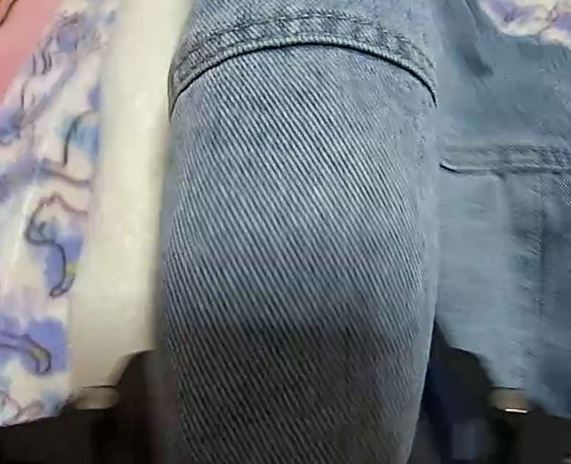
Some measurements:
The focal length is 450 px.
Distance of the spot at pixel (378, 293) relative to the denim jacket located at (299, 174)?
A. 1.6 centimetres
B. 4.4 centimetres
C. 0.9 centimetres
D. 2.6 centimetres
D. 2.6 centimetres
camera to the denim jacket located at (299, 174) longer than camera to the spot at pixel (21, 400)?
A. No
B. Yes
A. No
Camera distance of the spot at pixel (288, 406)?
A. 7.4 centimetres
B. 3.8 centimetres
A. 7.4 centimetres
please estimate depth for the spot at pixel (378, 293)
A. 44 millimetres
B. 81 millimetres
B. 81 millimetres
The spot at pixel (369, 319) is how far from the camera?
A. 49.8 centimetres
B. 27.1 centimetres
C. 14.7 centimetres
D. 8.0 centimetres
D. 8.0 centimetres
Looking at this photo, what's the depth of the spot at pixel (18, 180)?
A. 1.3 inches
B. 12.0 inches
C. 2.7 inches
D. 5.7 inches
B. 12.0 inches
